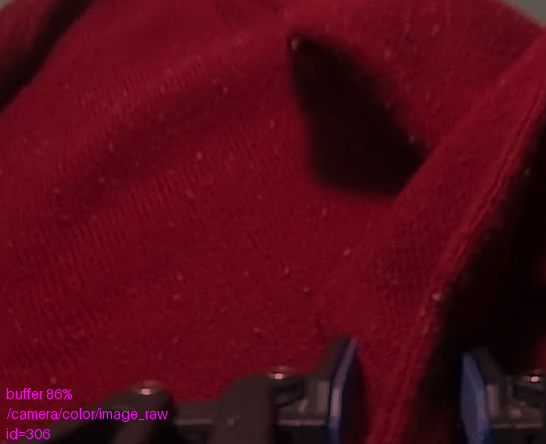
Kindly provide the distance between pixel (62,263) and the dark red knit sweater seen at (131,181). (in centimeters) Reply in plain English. Just about 4.3 centimeters.
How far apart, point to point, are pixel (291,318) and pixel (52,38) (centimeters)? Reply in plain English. They're about 21.1 centimeters apart.
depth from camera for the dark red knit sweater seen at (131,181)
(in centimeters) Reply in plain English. 24.3 centimeters from the camera.
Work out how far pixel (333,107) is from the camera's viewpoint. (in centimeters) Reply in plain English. 23.9 centimeters, roughly.
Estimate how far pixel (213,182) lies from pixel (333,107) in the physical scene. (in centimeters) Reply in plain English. About 5.6 centimeters.
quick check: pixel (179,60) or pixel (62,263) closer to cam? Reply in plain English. The closer one is pixel (62,263).
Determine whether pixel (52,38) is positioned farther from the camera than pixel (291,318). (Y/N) Y
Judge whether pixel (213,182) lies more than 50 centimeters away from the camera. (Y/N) N
